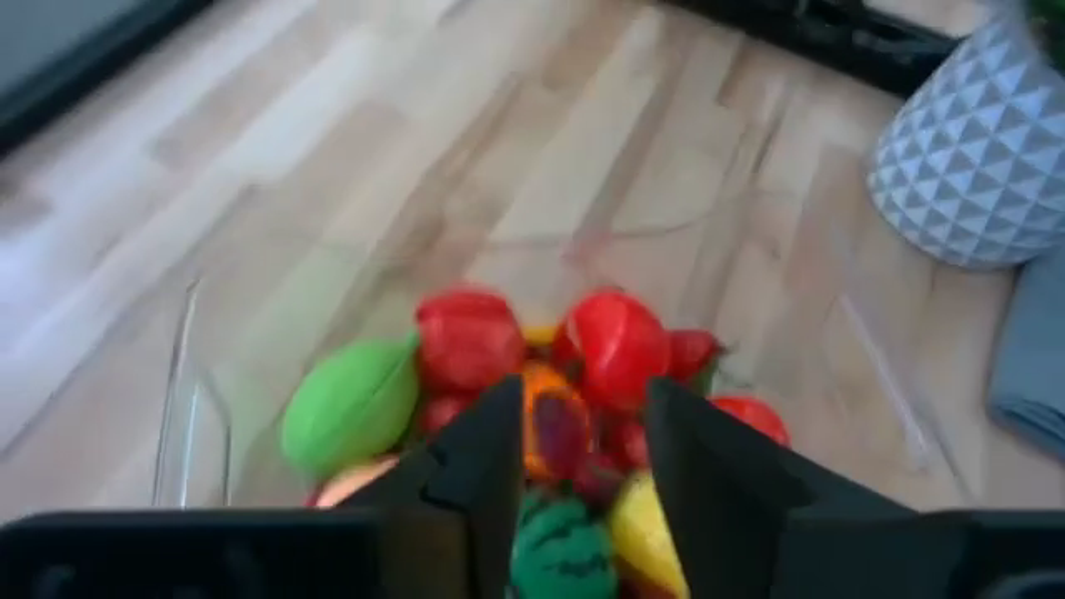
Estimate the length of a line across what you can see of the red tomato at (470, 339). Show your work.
True span: about 4.5 cm
Endpoints: (420, 343), (521, 336)
Span in pixels = sqrt((521 - 420)^2 + (343 - 336)^2) = 101 px
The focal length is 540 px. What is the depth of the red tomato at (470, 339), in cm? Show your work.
Depth = focal length * true span / span in pixels = 540 * 4.5 / 101 = 24.1 cm
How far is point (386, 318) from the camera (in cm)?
29.9
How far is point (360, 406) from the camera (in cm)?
22.7
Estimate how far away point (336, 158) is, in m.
0.343
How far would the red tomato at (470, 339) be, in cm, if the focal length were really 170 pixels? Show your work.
Depth = focal length * true span / span in pixels = 170 * 4.5 / 101 = 7.6 cm
